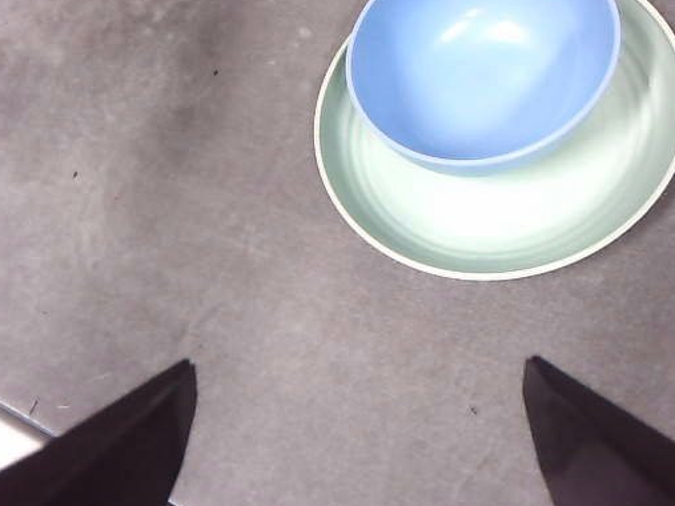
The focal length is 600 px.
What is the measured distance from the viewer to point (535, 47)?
1.162 feet

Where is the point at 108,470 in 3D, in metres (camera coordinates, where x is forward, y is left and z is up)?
(0.090, 0.033, -0.032)

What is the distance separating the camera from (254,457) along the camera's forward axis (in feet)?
1.082

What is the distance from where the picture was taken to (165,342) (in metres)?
0.367

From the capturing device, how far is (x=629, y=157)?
0.311m

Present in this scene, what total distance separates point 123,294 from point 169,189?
0.074 metres

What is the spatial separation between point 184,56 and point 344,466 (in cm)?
30.1

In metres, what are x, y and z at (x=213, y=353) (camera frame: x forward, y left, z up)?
(0.356, 0.072, -0.059)

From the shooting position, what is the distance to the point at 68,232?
0.415 meters

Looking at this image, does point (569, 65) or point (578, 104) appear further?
point (569, 65)

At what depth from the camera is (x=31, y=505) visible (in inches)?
2.96

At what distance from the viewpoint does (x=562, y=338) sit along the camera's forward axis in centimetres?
30.0

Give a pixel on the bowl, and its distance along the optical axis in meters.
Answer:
(482, 48), 0.367 meters

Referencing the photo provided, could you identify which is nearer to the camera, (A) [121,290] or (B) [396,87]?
(B) [396,87]

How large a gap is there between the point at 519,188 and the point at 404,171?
6.8 centimetres

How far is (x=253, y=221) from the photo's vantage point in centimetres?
37.5

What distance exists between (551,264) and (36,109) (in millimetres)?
390

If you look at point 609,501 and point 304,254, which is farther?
point 304,254
